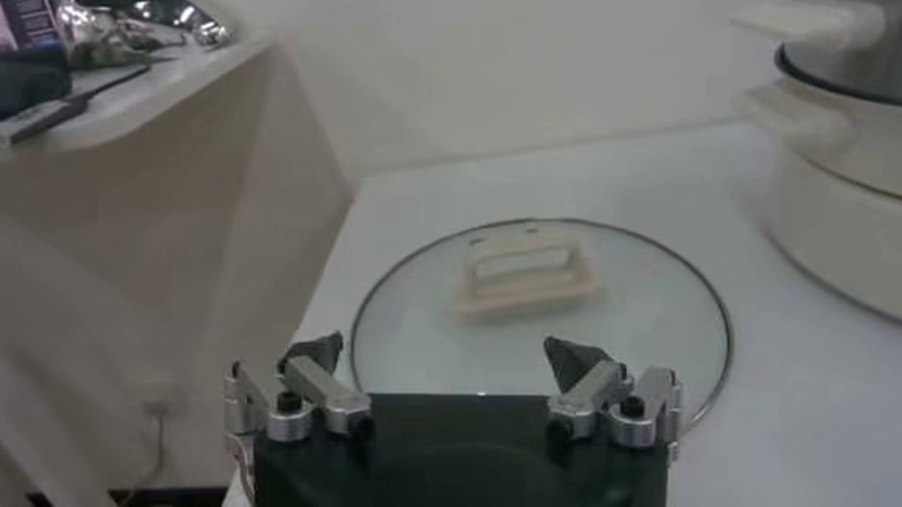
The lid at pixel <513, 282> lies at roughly 38.6 cm from the camera.
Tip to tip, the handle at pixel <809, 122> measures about 7.5 cm.
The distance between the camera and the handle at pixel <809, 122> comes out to 32.0 cm.
